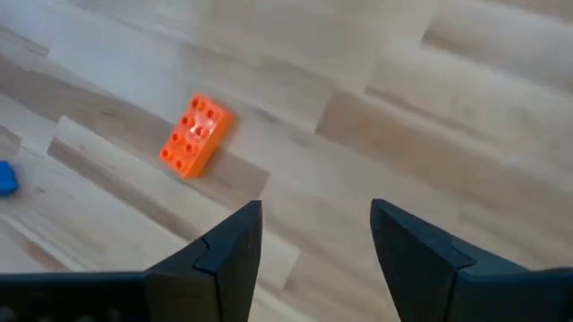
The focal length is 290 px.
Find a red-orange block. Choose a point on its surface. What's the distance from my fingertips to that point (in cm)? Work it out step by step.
Where the fingertips would meet: at (319, 211), depth ≈ 10.9 cm
Red-orange block: at (194, 135), depth ≈ 23.0 cm
Forward = object depth − fingertip depth = 23.0 − 10.9 = 12.1 cm
Right of the fingertips ≈ -8.8 cm
Down from the fingertips ≈ -3.9 cm
Distance = √(forward² + right² + down²) = √(12.1² + (-8.8)² + (-3.9)²) = 15.5 cm
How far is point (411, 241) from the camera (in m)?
0.076
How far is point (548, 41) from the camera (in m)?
0.195
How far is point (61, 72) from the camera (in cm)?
29.9
